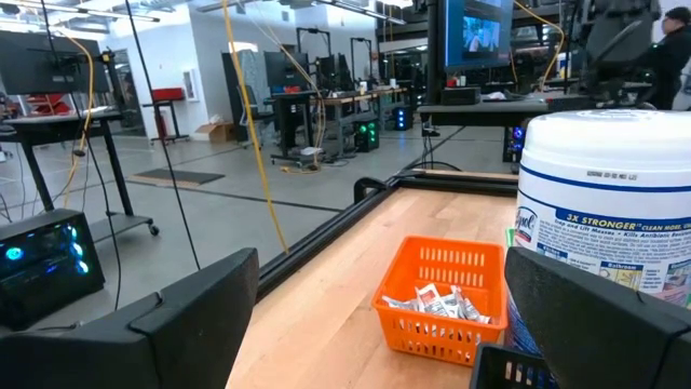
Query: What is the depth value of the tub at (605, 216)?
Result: ~0.179 m
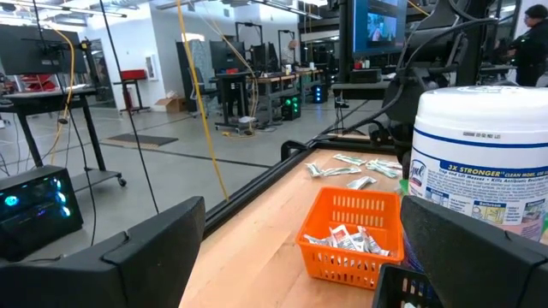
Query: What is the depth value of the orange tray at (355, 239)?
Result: ~0.359 m
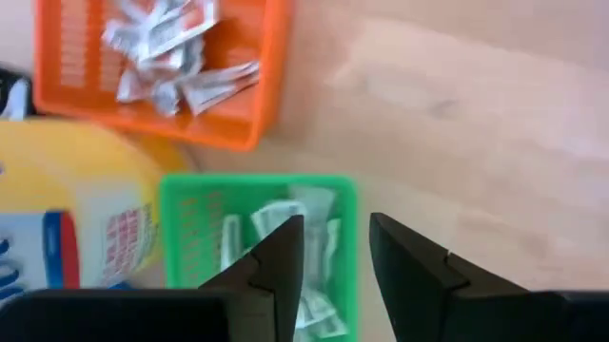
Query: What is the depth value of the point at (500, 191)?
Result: ~0.182 m
